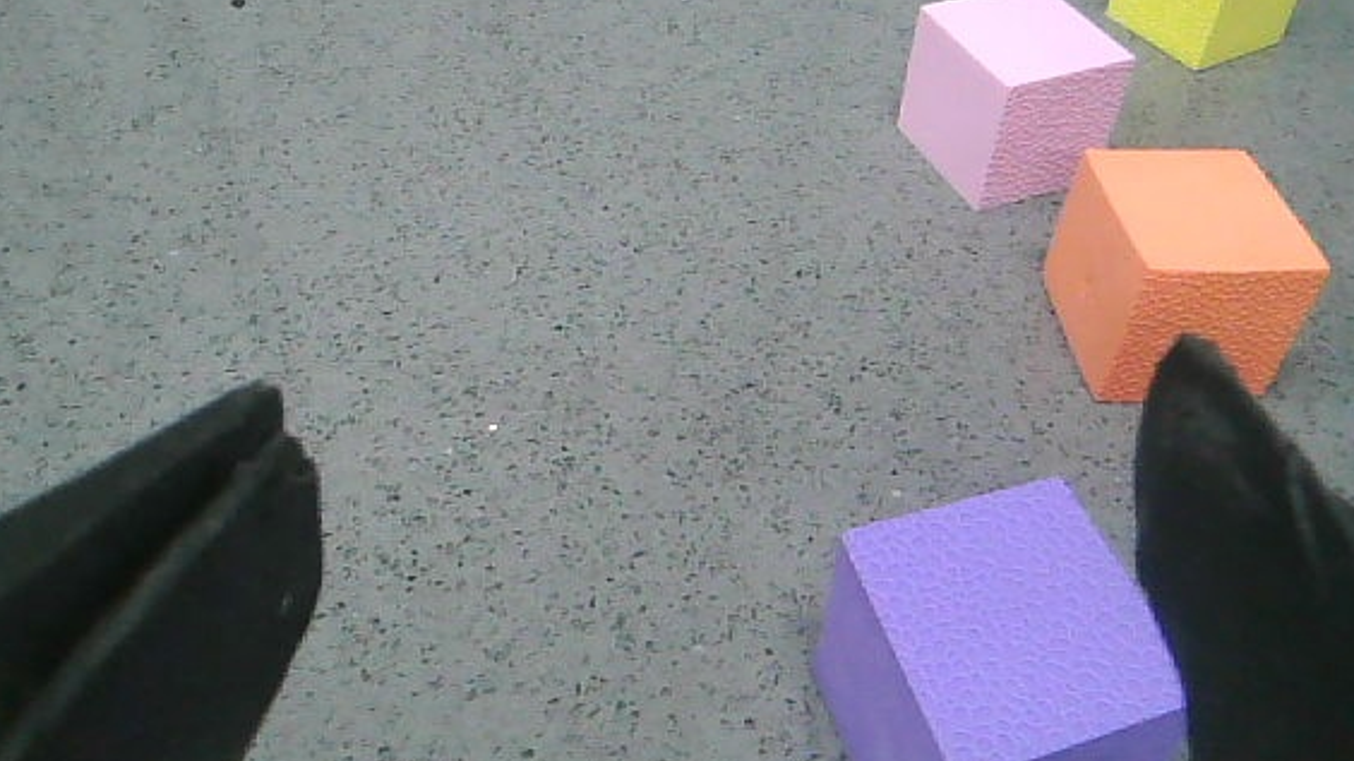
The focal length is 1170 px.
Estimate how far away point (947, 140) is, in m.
0.471
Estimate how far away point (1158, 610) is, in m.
0.101
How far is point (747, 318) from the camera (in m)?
0.408
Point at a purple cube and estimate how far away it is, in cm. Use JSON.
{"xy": [995, 673], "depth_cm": 24.8}
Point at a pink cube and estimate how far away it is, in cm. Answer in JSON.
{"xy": [1016, 80], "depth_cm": 43.0}
